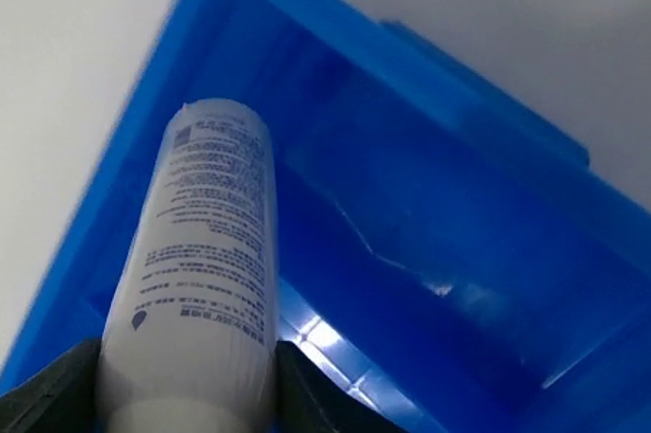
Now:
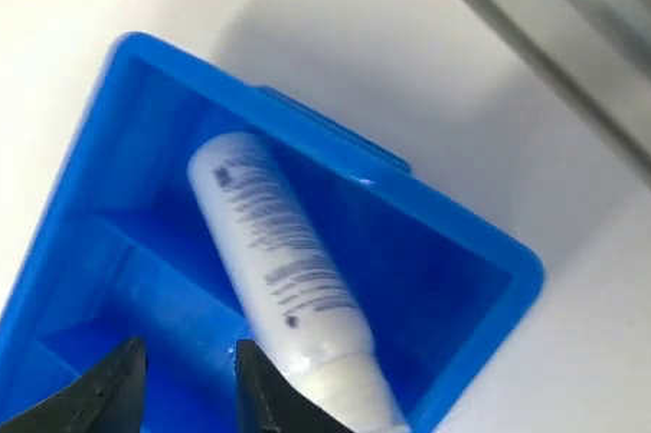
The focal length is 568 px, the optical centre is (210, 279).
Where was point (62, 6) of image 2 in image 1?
out of view
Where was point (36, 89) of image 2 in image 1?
[109, 2]
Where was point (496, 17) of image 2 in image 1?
out of view
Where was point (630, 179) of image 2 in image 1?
out of view
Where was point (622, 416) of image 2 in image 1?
out of view
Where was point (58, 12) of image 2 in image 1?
out of view
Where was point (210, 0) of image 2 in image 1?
out of view
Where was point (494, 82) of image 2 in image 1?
out of view
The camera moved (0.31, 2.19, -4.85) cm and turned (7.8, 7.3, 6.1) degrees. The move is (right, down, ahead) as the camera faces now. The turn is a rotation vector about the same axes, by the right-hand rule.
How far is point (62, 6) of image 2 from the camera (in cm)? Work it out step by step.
Same point in image 1: out of view, so can't triangulate
Depth: about 35.7 cm
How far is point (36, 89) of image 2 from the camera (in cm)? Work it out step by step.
Same point in image 1: (109, 2)
Lens distortion: small
Without the rotation = (109, 2) rotated by (-7.8, -7.3, -6.1) degrees = (15, 100)
Parallax in x = 15 - 36 = -21 px
Pixels from centre = 15 - 210 = -195 px
Depth = (focal length * move right - pixels from centre * move ahead) / parallax = (568 * 0.31 - (-195) * (-4.85)) / (-21) = (176.08 - 945.75) / (-21) = -769.67 / (-21) = 36.7 cm
